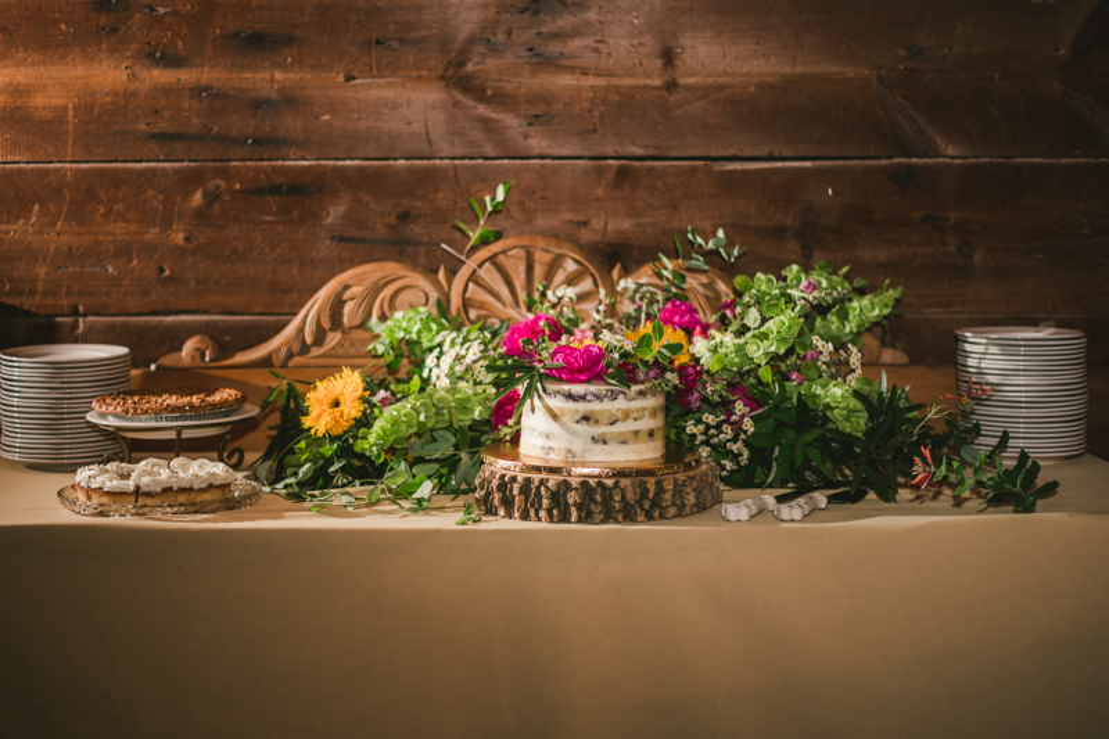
**Question:** Give me the longest visible dimension of the tree bark cake stand @ [594, 488]. In centimeters, please. Number only.
**Answer:** 34

**Question:** how long is the greenery garland actually, not in the image
In centimeters, please. Number only.
**Answer:** 112

**Question:** Estimate the distance between the camera and the greenery garland. In centimeters, please. Number only.
**Answer:** 178

**Question:** What's the physical length of the white dinner plate @ [1023, 383] (centimeters)? Number only.
**Answer:** 22

**Question:** What's the physical length of the glass cake plate @ [165, 509] (centimeters)? Number only.
**Answer:** 29

